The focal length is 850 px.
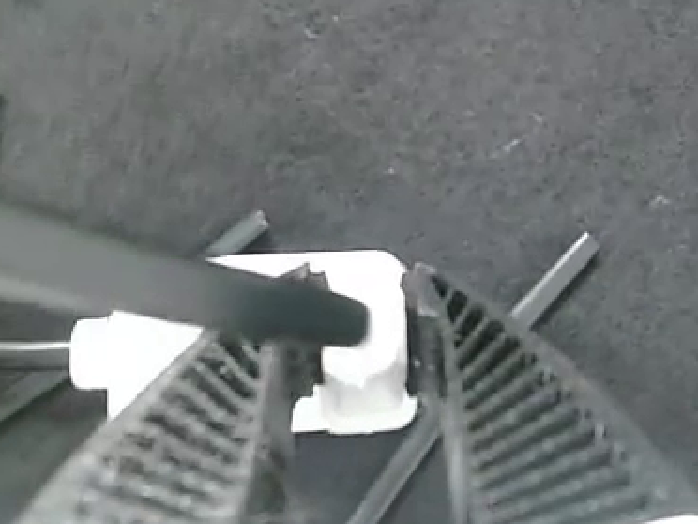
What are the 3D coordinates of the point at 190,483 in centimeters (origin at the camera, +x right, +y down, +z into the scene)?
(-1.6, 2.2, 9.2)

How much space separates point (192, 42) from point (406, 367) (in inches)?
3.61

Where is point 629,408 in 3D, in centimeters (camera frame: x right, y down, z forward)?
(5.2, 2.7, 15.6)

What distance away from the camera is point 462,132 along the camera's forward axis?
6.68 inches

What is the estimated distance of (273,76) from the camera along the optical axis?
176mm

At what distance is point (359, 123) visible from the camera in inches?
6.78

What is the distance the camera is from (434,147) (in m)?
0.17

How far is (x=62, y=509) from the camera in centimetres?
8.9

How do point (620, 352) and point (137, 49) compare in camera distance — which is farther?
point (137, 49)

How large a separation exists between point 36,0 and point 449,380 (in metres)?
0.13

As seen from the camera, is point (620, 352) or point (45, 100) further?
point (45, 100)

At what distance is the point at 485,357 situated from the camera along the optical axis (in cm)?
11.0

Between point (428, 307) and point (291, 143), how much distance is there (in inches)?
2.45

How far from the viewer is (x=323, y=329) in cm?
11.4

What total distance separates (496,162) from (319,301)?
2.72 inches

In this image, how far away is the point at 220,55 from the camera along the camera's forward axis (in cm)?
17.8

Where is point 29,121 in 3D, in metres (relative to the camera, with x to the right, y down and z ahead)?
(-0.065, -0.029, 0.178)

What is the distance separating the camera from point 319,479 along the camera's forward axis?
0.16 meters

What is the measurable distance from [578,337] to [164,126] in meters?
0.09

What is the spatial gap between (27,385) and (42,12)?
7.7cm
